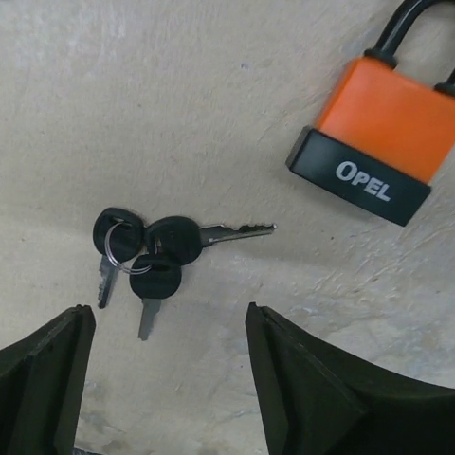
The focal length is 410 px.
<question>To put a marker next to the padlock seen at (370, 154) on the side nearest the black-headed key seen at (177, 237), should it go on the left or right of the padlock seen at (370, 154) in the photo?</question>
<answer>left</answer>
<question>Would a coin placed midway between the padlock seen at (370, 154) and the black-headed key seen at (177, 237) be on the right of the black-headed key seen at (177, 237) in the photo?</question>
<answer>yes</answer>
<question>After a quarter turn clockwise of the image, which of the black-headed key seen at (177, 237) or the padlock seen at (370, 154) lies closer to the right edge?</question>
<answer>the padlock</answer>
